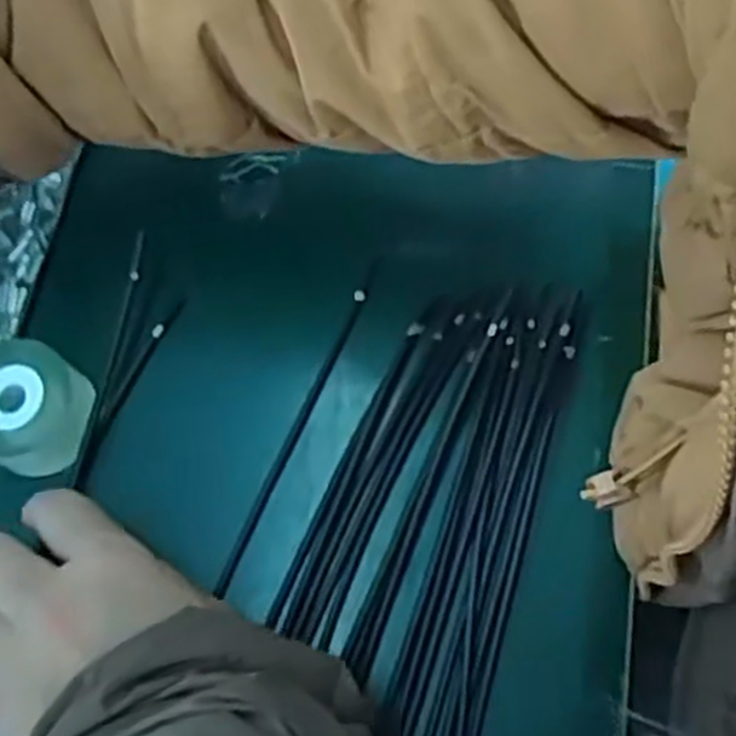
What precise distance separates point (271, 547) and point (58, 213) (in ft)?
0.585

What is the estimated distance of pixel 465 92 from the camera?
0.279 m

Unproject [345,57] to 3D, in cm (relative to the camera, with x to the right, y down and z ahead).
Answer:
(-0.7, -9.2, 28.4)

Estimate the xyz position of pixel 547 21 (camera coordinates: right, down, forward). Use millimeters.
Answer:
(48, -93, 256)

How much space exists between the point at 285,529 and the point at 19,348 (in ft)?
0.425

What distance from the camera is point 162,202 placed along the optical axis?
0.434 m

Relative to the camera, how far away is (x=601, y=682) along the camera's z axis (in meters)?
0.361

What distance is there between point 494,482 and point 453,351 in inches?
2.27

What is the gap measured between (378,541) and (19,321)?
18.1 centimetres

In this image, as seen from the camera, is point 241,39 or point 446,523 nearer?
point 241,39

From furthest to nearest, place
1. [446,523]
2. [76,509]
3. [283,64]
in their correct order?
[446,523]
[76,509]
[283,64]

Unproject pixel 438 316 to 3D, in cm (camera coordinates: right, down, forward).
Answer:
(3.0, -2.2, 41.2)

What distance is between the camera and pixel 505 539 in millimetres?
380

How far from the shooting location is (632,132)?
11.43 inches

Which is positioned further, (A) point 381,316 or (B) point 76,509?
(A) point 381,316

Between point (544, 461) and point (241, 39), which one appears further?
point (544, 461)

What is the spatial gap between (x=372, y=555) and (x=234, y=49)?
19.9 cm

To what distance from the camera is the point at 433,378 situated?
40.3 centimetres

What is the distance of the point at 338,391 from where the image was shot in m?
0.404

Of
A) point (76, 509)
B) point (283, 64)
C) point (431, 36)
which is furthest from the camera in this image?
point (76, 509)

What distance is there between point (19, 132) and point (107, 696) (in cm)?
18.7

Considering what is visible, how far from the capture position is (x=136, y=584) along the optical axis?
310mm

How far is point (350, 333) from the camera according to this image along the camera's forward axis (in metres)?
0.414
